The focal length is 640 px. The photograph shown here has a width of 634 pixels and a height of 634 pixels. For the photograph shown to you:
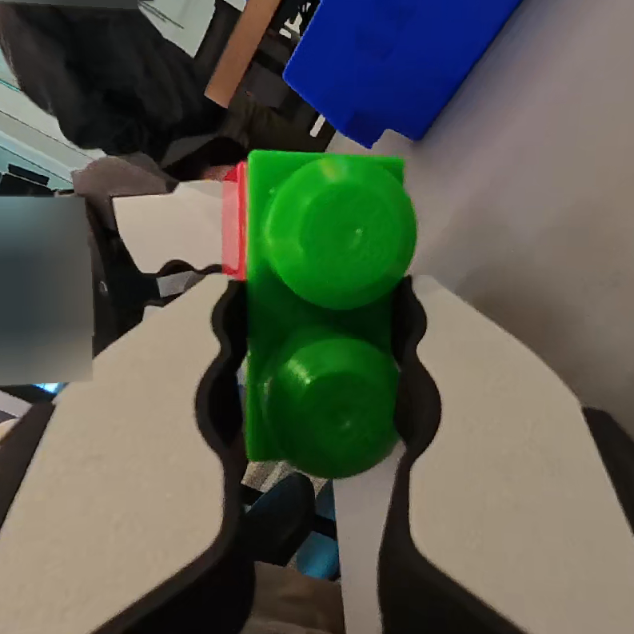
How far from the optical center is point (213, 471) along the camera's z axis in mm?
81

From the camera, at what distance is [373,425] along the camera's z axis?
11.5cm

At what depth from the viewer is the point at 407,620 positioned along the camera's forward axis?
72mm

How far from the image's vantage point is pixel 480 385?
9.7cm

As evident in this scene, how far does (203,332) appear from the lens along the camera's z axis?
108 mm

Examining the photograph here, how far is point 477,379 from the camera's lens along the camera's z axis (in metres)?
0.098
